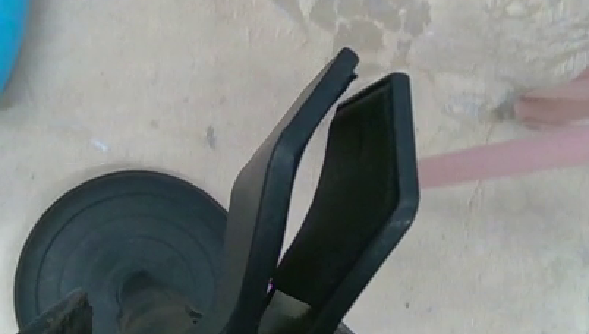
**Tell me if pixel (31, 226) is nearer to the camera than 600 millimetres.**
Yep

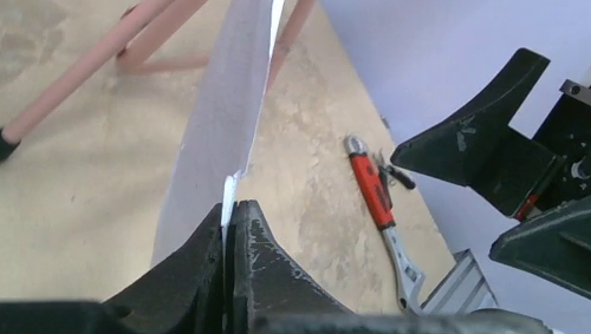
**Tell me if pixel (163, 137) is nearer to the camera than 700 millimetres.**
Yep

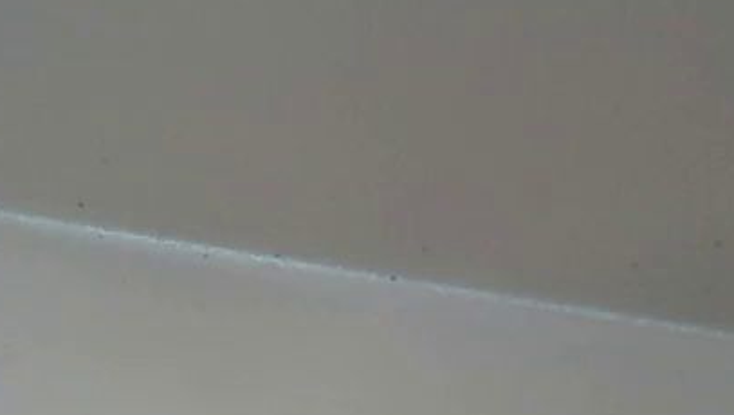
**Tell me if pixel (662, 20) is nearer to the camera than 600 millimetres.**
Yep

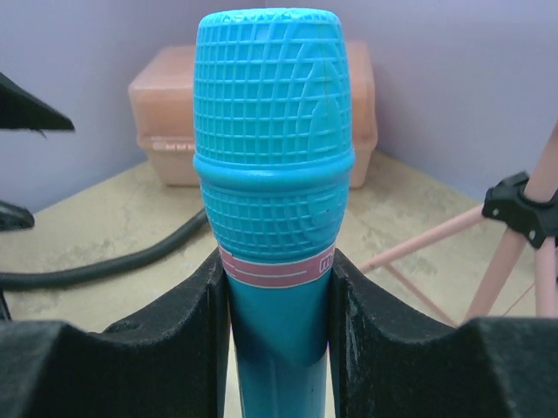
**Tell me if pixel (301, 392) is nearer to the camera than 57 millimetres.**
Nope

